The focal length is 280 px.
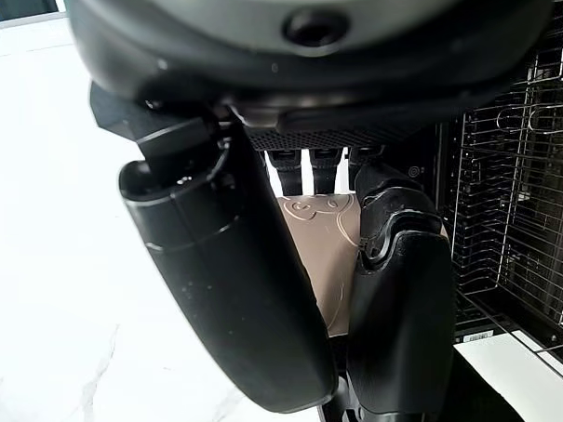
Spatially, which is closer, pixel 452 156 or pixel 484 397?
pixel 484 397

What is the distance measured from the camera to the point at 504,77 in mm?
55

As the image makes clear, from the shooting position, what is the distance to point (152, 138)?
0.061 meters

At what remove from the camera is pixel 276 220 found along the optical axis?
7.5 cm

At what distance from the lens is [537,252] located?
477 millimetres

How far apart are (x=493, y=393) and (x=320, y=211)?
0.100 metres

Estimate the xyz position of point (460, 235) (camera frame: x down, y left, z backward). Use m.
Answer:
(0.043, -0.312, -0.484)

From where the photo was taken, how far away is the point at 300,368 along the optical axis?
82mm

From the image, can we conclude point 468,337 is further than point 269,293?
Yes

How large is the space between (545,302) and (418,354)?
21.70 inches

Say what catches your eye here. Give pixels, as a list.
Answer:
- cup [318,249]

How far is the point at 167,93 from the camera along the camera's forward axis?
5.8 centimetres

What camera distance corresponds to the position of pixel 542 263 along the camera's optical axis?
1.558ft

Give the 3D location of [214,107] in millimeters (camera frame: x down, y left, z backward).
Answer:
(-22, 14, -62)

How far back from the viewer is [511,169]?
1.485ft

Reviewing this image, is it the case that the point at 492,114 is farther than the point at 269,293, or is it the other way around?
the point at 492,114

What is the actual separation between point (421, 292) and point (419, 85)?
0.186ft

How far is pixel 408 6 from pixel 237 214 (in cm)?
5.0
